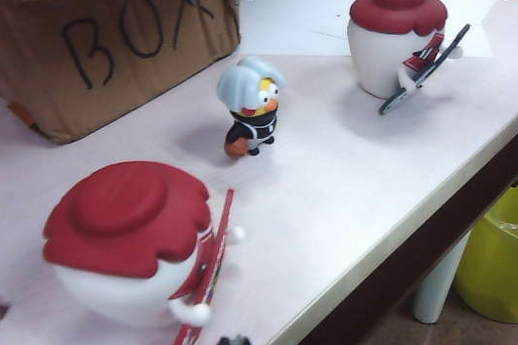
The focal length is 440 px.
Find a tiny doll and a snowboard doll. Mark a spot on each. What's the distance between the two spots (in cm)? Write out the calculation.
Tiny doll: at (252, 115), depth ≈ 26.3 cm
Snowboard doll: at (131, 237), depth ≈ 16.1 cm
Offset in the image plane ≈ 6.9 cm
Depth offset = 26.3 - 16.1 = 10.2 cm
Distance = √(offset in the image plane² + depth offset²) = √(6.9² + 10.2²) = 12.3 cm
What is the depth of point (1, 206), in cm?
27.5
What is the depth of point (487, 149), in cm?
29.1
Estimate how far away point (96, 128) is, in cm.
32.4
